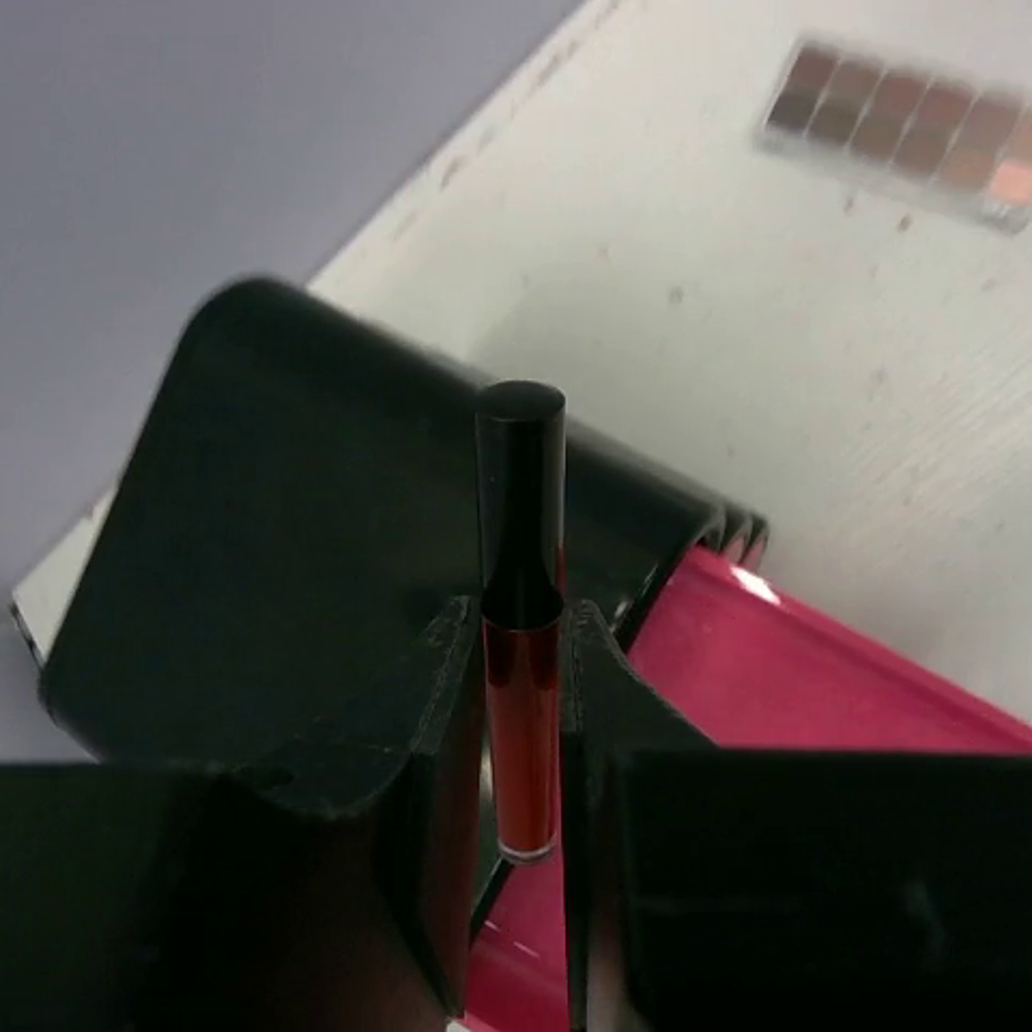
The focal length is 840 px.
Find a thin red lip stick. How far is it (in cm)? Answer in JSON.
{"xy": [521, 424], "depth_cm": 11.2}
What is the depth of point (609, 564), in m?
0.234
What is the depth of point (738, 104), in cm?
40.7
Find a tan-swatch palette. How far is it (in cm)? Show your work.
Position in the image: (975, 149)
Edge pixels: (900, 189), (937, 73)
Size in pixels = √((937 - 900)² + (189 - 73)²) = 122 px
Actual size ≈ 5.4 cm
Depth = focal length · actual size / size in pixels = 840 · 5.4 / 122 = 37.2 cm
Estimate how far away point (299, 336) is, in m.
0.279
